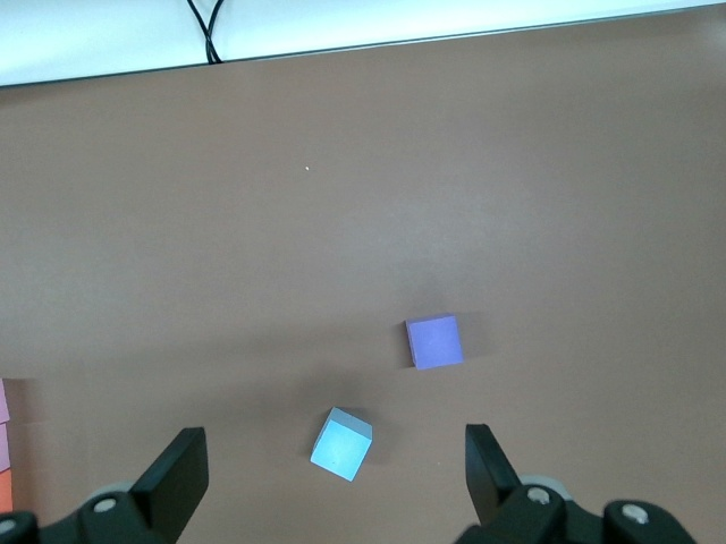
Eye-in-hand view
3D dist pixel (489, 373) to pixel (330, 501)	0.286m
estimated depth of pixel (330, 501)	0.611m
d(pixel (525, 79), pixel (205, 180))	0.475m
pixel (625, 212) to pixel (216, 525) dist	0.726m
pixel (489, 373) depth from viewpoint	0.613m
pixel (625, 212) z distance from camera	0.615m
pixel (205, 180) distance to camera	0.618m
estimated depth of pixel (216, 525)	0.611m
